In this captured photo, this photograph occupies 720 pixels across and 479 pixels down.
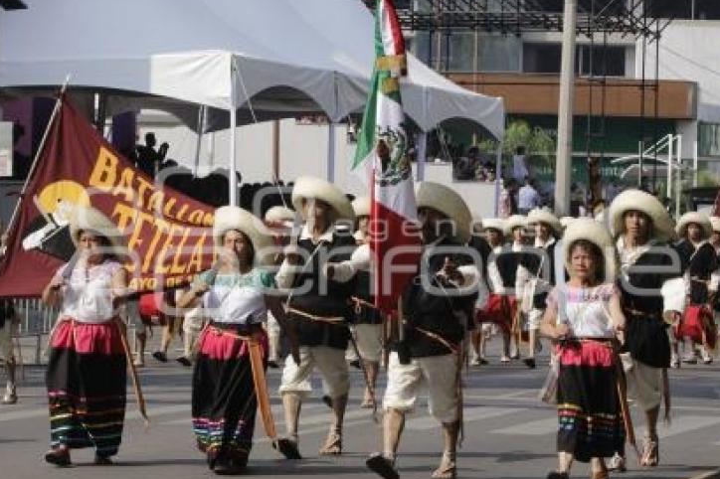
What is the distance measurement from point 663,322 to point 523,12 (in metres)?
34.2

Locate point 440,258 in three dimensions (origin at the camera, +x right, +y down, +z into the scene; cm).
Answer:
(48, 12, 1259)

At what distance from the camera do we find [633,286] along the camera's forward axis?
527 inches

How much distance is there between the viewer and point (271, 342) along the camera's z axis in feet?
72.7

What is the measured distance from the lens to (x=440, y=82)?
31.4 metres

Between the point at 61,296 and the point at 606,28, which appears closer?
the point at 61,296

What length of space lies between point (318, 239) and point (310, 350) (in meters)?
0.78

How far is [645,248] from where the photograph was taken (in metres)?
13.4

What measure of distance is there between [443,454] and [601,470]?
1.44 meters

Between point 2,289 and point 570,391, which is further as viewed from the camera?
point 2,289

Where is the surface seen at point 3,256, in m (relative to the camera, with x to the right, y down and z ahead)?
(-2.62, 0.13, 15.38)

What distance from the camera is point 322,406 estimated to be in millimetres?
17984

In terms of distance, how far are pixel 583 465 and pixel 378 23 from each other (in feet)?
10.6

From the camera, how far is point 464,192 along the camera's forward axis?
42845 millimetres

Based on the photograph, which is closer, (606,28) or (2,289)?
(2,289)

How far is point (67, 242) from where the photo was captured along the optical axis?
14663 mm

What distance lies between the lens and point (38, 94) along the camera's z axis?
26467 mm

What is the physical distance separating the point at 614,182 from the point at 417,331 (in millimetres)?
45860

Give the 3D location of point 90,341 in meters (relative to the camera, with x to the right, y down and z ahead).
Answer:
(-1.70, 0.64, 13.25)

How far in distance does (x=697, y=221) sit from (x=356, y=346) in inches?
324

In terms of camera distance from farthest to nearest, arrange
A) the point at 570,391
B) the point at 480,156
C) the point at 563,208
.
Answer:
the point at 480,156 > the point at 563,208 > the point at 570,391

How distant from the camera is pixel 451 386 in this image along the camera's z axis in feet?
40.9

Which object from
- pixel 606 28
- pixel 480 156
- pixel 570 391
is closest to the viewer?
pixel 570 391
